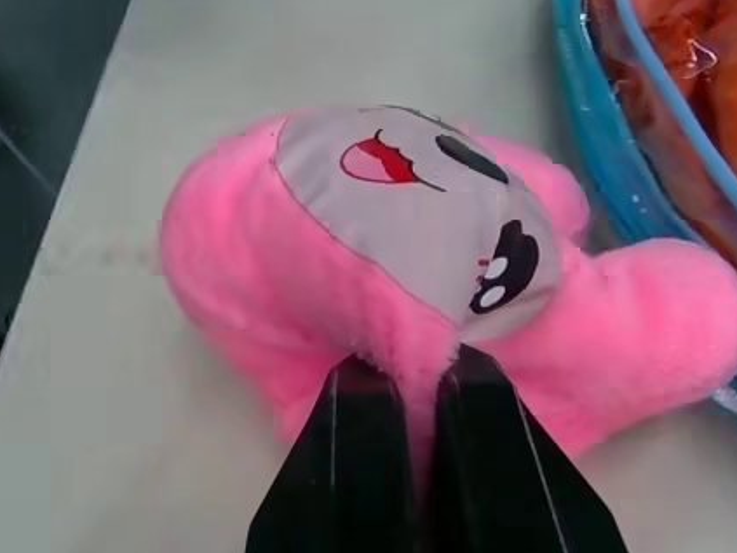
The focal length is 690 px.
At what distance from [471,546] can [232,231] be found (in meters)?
0.06

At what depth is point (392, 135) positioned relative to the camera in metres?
0.10

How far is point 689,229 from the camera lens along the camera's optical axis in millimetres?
142

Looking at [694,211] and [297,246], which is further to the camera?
[694,211]

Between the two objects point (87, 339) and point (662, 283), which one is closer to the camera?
point (662, 283)

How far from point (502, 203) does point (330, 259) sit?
0.03 m

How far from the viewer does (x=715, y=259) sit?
0.383 ft

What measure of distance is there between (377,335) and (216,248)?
0.03 meters

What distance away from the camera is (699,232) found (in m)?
0.14

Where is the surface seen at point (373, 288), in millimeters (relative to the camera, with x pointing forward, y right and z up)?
(86, 1, -2)

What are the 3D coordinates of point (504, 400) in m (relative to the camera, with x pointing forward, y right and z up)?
(0.075, 0.015, -0.014)

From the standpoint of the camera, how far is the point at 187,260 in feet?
0.36

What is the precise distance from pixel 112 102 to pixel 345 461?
0.19 metres

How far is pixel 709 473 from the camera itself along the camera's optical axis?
12.5 centimetres

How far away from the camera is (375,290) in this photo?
86 millimetres

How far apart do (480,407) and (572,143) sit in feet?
0.41

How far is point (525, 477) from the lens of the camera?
2.62 inches

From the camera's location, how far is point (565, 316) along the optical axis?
10.6cm

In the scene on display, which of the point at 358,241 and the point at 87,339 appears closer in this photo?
the point at 358,241

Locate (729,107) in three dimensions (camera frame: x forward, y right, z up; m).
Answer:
(0.154, 0.081, 0.038)
